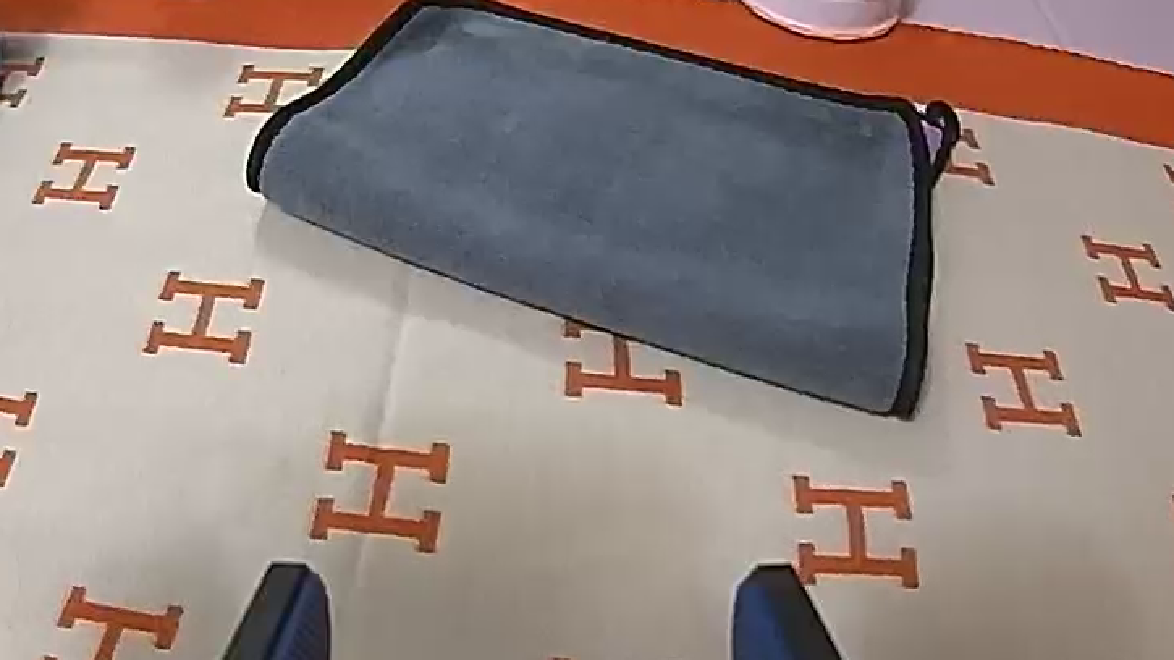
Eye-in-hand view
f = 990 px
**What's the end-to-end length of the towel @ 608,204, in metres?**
0.299

